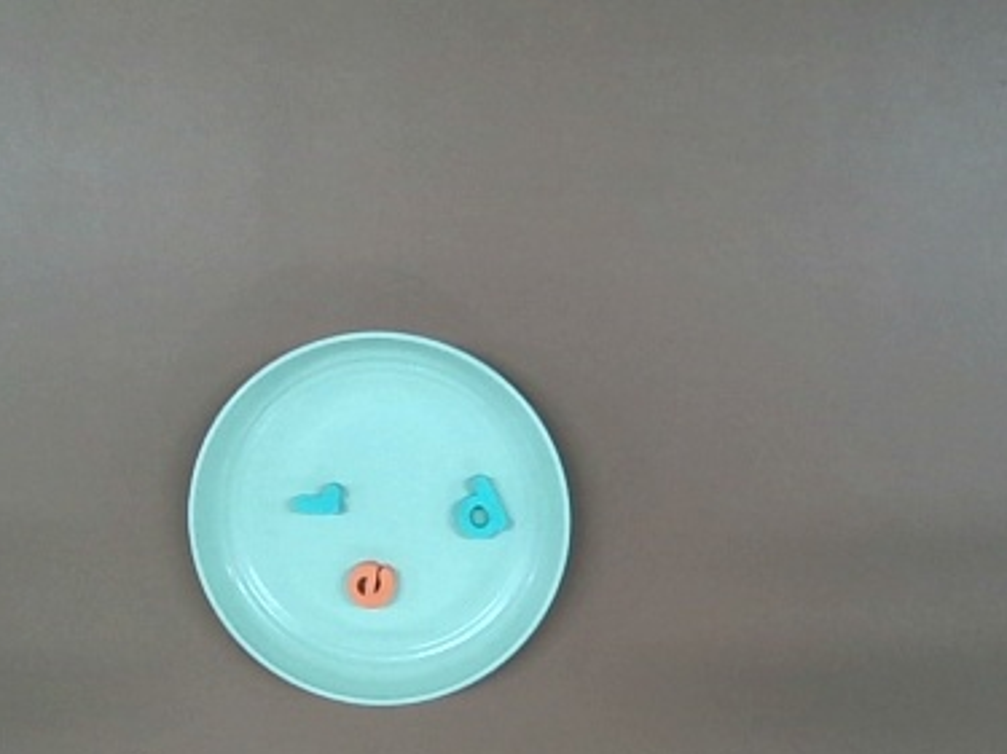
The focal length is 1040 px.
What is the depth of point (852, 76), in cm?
52.2
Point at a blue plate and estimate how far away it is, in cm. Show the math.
Location: (382, 495)
Opposite edges: (189, 519), (567, 519)
Span in the image = 567 - 189 = 378 px
Physical span: about 19.8 cm
Depth = focal length * physical span / span in the image = 1040 * 19.8 / 378 = 54.5 cm
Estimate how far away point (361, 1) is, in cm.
52.2
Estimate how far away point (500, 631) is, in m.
0.56
